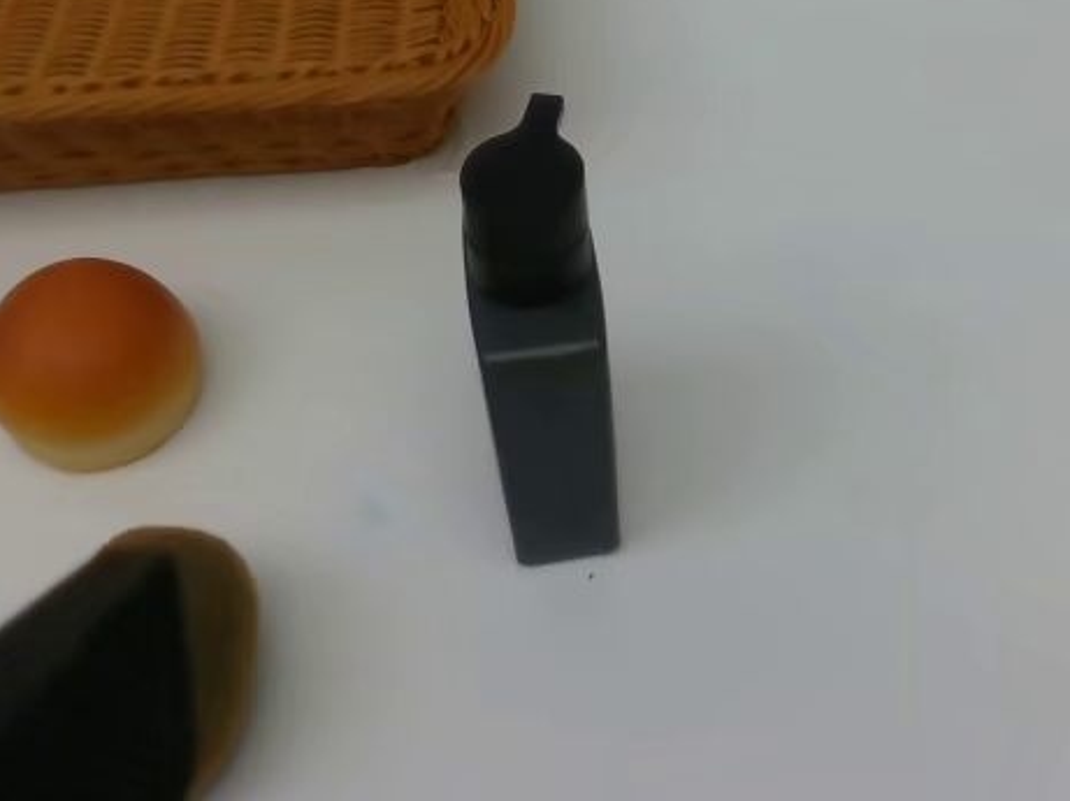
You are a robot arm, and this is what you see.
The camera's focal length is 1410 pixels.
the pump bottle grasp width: 3.3 cm
